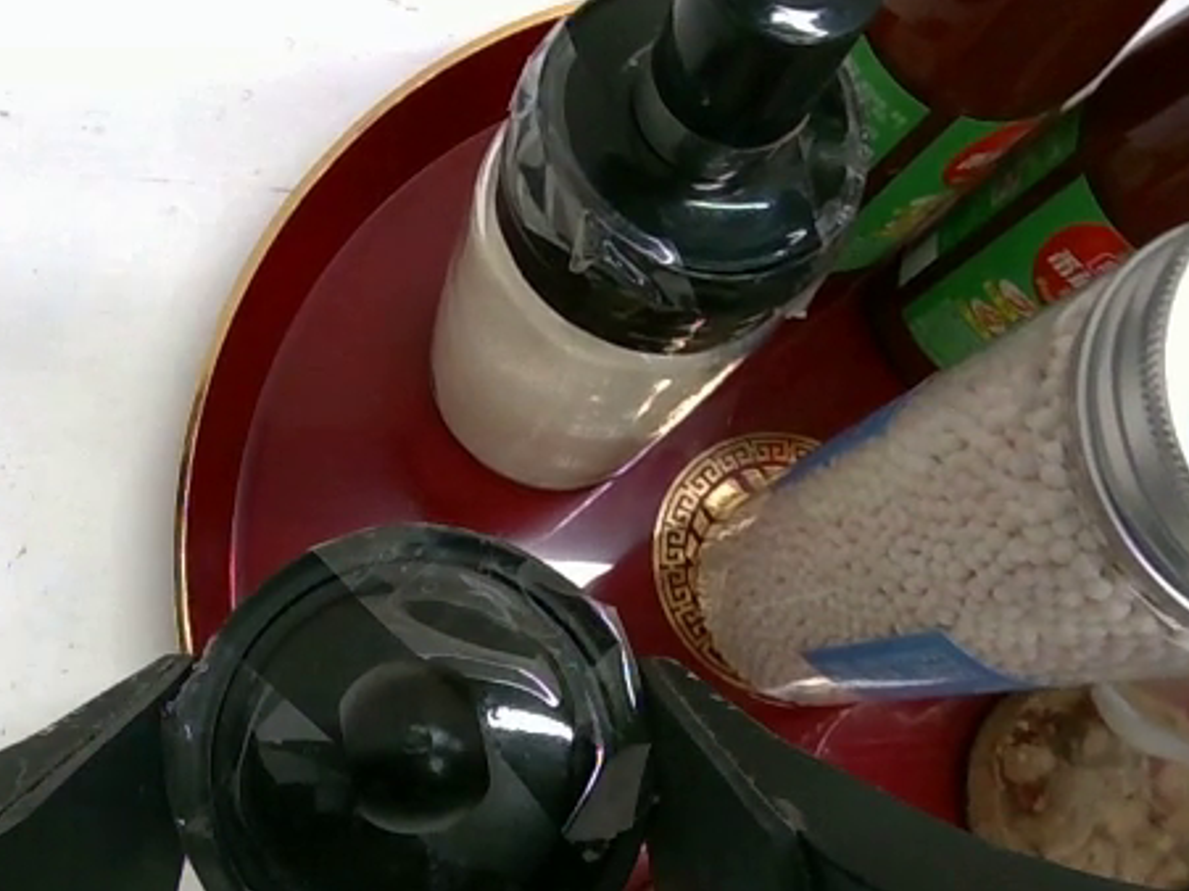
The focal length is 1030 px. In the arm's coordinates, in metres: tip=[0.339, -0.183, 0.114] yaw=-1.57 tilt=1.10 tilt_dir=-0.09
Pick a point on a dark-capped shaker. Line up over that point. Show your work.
Dark-capped shaker: at (409, 760)
Spot straight below the gripper: (417, 682)
Gap right in the image: about -0.006 m
Gap up in the image: about -0.012 m
Image right, in the arm's axes = (cos(yaw), sin(yaw)) = (cos(-1.57), sin(-1.57)) = (0.001, -1.000)
Image up, in the arm's axes = (-sin(yaw), cos(yaw)) = (1.000, 0.001)
Move = gap right * image right + gap up * image up = -0.006 * (0.001, -1.000) + (-0.012) * (1.000, 0.001) = (-0.012, 0.006) m
Target = tip + move = (0.339, -0.183) + (-0.012, 0.006) = (0.327, -0.177) m
Length of the move = sqrt((-0.012)^2 + 0.006^2) = 0.013 m
Lined up already (within 0.02 m)? 0.013 < 0.02, so yes
